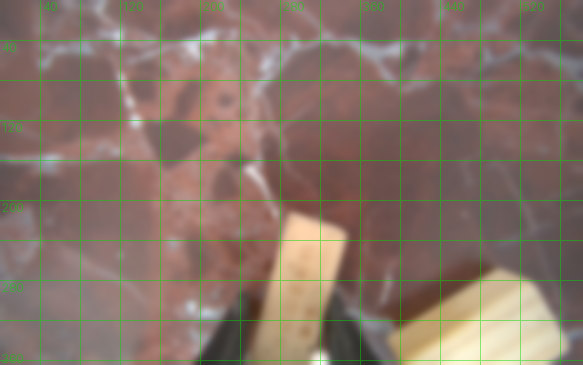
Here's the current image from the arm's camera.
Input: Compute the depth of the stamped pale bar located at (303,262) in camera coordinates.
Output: about 83 millimeters
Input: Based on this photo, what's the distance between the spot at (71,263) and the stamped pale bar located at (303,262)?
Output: about 116 millimeters
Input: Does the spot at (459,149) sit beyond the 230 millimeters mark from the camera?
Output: no
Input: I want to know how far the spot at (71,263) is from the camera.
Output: about 102 millimeters
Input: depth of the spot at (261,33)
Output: about 100 millimeters
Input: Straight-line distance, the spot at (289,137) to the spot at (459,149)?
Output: about 80 millimeters
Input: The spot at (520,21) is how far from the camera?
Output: about 95 millimeters
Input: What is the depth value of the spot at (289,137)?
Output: about 99 millimeters
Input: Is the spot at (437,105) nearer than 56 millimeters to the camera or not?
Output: no
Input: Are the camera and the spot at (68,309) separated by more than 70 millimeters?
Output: yes
